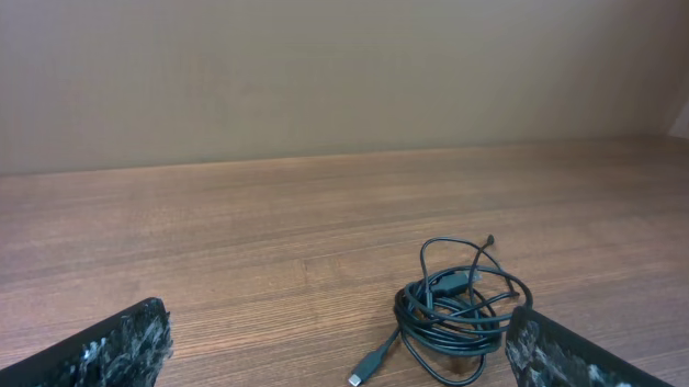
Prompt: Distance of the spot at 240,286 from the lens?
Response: 34.5 cm

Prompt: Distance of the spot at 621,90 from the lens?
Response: 77.9 cm

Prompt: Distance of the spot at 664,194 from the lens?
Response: 57.0 cm

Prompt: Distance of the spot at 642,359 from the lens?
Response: 29.5 cm

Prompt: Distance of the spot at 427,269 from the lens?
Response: 38.2 cm

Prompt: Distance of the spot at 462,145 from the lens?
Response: 73.0 cm

